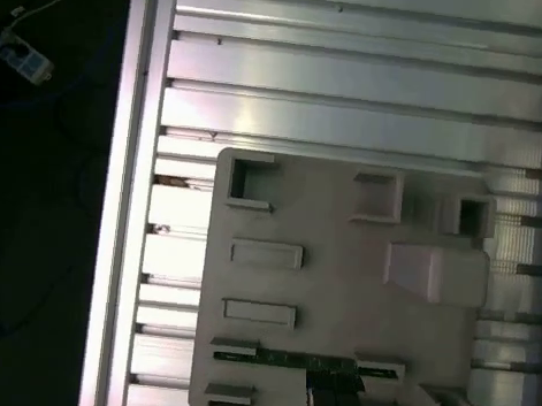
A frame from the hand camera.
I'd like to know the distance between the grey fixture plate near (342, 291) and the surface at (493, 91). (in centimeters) 20.6cm.
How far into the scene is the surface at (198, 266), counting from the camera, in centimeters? 36.6cm.
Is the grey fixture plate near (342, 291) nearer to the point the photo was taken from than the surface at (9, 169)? Yes.
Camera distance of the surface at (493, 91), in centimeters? 36.3cm.
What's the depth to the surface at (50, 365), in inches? 46.9in.
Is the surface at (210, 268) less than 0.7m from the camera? Yes.
